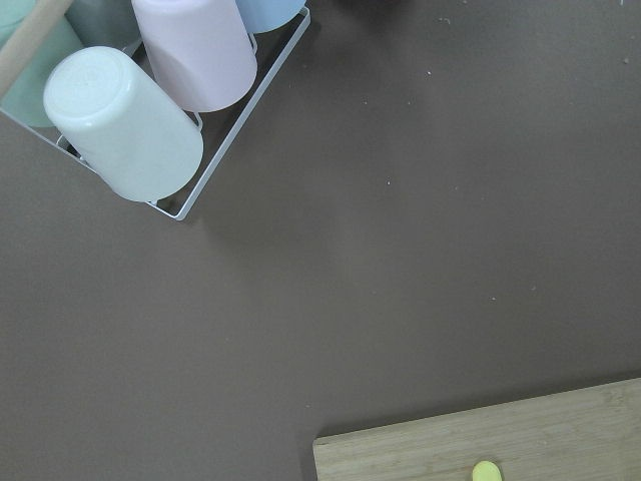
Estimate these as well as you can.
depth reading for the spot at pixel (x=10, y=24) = 278 millimetres
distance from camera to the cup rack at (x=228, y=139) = 418 millimetres
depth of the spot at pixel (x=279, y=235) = 410 millimetres
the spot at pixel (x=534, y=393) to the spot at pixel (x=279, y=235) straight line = 251 millimetres
